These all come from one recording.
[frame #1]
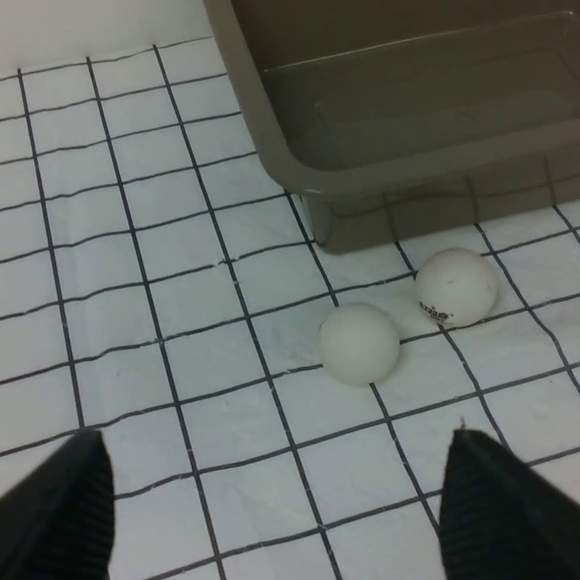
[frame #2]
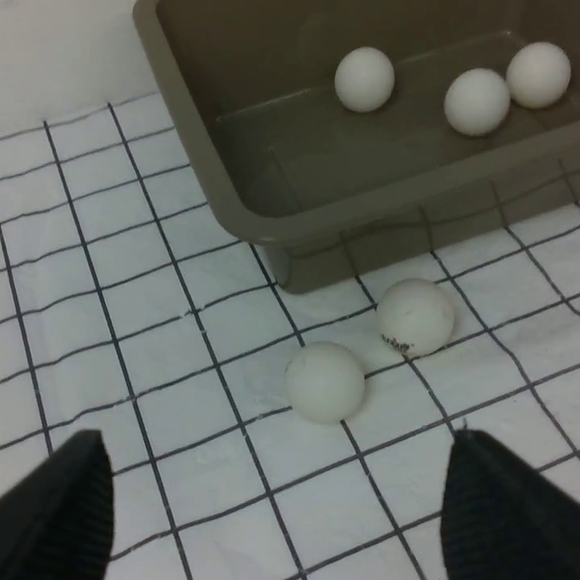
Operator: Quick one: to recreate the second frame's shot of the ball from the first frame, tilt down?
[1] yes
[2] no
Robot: 1
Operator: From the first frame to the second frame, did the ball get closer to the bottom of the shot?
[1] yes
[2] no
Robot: 2
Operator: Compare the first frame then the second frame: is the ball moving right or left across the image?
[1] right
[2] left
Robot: 2
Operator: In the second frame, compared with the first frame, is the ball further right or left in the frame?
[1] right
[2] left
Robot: 2
